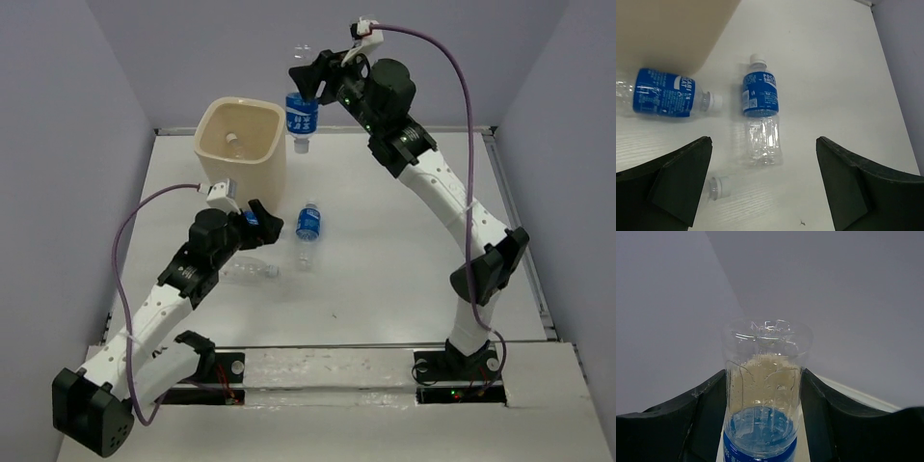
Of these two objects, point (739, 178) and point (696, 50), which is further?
point (739, 178)

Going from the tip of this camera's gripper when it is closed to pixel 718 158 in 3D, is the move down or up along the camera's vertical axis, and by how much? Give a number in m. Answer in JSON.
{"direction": "down", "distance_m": 0.050}

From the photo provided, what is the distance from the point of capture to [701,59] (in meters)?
0.270

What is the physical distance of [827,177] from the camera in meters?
0.122

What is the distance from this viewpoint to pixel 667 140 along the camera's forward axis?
0.279m

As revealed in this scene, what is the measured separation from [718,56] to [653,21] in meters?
0.179

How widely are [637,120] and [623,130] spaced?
0.021 m

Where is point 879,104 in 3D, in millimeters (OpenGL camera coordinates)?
(356, 46, -616)

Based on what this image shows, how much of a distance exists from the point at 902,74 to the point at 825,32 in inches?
15.27

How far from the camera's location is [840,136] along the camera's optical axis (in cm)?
47.7

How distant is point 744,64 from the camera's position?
379 mm

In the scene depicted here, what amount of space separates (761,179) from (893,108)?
1.850 ft

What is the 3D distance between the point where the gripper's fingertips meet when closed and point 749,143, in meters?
0.202

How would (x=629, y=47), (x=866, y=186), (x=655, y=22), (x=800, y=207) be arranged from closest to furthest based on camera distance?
(x=866, y=186), (x=655, y=22), (x=629, y=47), (x=800, y=207)

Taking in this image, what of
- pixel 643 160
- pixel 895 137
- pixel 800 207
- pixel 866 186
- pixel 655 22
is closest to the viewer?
pixel 866 186

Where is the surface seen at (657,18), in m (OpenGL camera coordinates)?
(-0.107, 0.094, -0.174)

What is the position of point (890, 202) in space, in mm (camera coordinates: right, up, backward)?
(37, -26, -58)

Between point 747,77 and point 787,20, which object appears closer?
point 747,77

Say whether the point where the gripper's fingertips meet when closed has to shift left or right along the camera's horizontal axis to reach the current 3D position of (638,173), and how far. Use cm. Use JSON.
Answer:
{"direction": "left", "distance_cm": 4.8}

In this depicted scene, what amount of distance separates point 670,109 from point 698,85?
0.180 ft

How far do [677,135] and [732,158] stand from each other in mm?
94

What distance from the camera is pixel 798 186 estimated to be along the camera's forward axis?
0.379 m

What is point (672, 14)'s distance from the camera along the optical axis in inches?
6.72

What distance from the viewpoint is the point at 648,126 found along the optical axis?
270 millimetres

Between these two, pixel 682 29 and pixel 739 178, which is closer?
pixel 682 29

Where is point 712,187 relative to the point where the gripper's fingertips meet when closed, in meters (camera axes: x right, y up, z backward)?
(-0.076, -0.081, -0.113)

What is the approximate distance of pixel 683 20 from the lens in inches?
7.00
